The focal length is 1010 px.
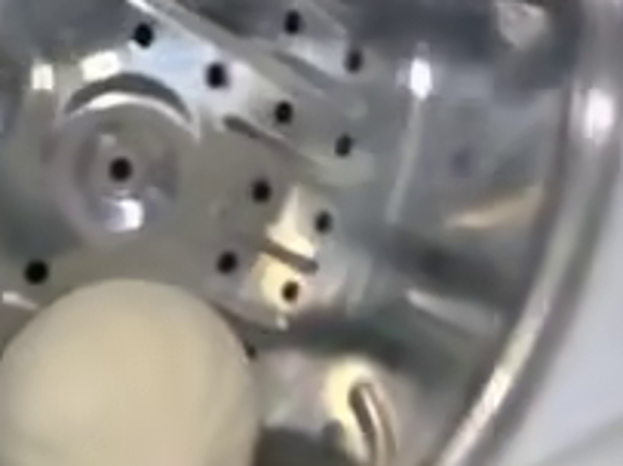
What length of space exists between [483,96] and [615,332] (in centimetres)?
36.5

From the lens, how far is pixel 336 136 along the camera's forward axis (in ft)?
1.001

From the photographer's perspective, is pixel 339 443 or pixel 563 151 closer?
pixel 563 151

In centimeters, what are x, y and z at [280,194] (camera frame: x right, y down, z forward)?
(-1.0, -1.1, 30.1)

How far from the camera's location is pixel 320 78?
0.299 meters

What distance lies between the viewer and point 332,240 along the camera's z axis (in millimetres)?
311

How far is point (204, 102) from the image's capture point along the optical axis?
280mm

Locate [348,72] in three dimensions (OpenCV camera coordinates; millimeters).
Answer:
(9, -46, 303)

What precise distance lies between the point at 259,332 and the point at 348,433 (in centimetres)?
3.9

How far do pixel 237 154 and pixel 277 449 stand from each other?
0.290 ft

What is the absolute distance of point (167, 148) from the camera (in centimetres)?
27.7

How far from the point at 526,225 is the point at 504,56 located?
1.78 inches

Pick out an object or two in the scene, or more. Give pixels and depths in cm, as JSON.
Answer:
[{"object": "baozi", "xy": [118, 433], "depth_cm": 24.9}]

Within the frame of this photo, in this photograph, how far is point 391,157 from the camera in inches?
12.39

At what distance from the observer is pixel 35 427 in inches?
9.65

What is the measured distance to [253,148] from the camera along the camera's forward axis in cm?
29.2

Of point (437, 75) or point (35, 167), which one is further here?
point (437, 75)
